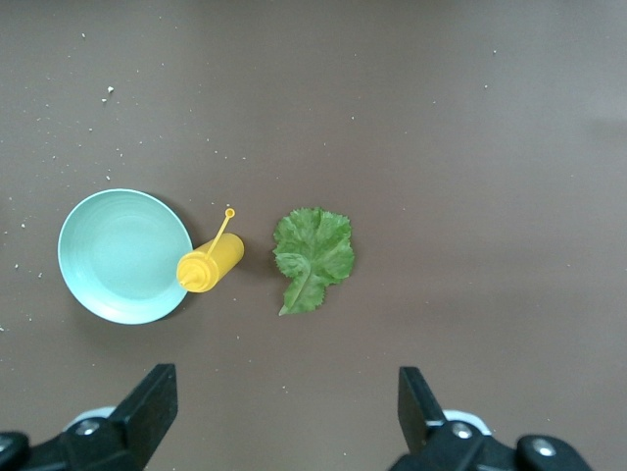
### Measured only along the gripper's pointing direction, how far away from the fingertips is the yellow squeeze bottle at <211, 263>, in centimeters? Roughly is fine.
26 cm.

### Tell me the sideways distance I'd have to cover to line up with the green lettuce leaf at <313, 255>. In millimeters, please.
Right 11 mm.

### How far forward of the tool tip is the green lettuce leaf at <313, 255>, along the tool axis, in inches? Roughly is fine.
15 in.

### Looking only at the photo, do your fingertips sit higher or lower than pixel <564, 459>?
Higher.

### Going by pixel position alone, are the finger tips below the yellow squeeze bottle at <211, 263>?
Yes.

